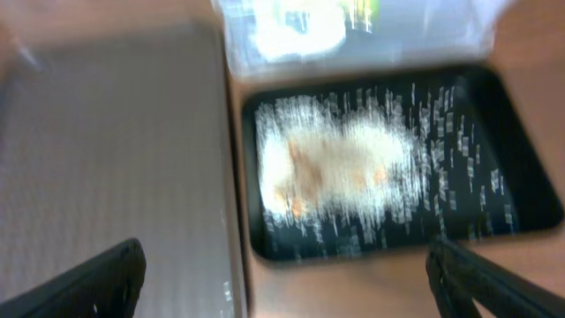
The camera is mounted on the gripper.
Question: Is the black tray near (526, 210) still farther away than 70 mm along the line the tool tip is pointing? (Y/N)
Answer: Y

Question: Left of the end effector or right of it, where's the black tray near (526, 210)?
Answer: The black tray near (526, 210)? right.

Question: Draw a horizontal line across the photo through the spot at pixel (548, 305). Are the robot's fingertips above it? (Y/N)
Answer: Y.

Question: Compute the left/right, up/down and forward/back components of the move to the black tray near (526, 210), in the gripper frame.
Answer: It's 239 mm to the right, 90 mm down and 160 mm forward in the gripper's frame.

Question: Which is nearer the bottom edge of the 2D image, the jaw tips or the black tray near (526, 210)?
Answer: The jaw tips are nearer the bottom of the 2D image than the black tray near (526, 210).

